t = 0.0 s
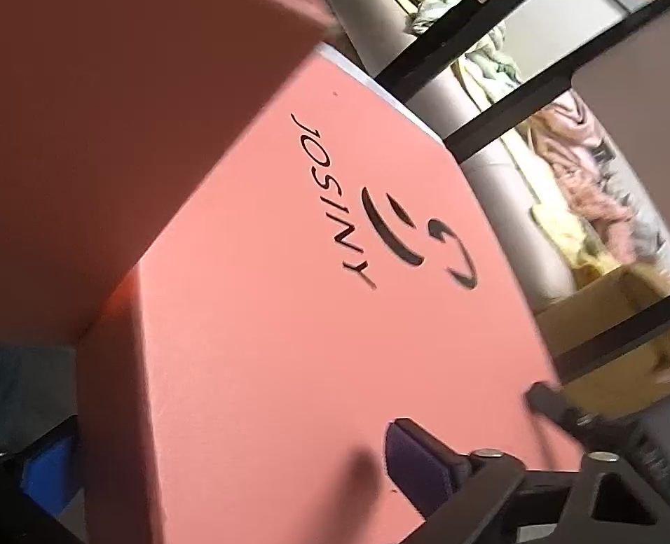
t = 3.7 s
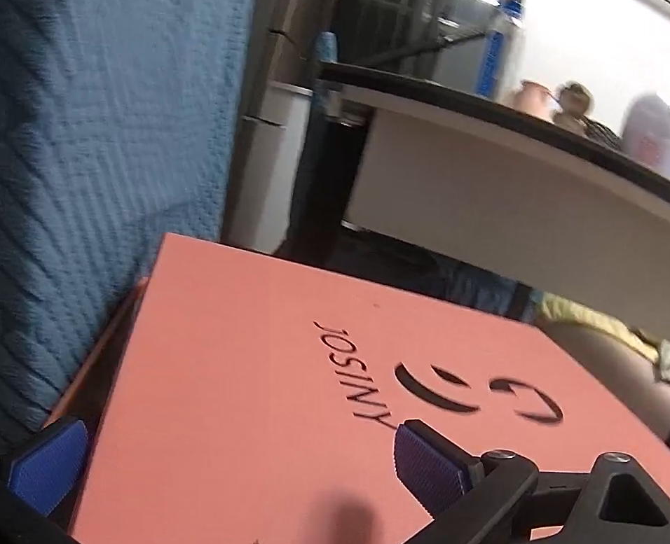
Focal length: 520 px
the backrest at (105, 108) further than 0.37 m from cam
no
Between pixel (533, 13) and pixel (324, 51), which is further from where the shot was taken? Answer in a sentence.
It's pixel (533, 13).
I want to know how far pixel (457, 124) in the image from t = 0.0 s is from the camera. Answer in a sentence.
The depth is 1.086 m.
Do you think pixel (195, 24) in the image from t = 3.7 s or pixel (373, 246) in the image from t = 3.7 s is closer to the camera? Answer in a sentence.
Pixel (195, 24) in the image from t = 3.7 s is closest.
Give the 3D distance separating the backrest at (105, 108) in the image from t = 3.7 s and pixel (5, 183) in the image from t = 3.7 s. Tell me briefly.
approx 0.074 m
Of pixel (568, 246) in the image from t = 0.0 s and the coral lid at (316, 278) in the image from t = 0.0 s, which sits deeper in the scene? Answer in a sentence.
Pixel (568, 246) in the image from t = 0.0 s is further.
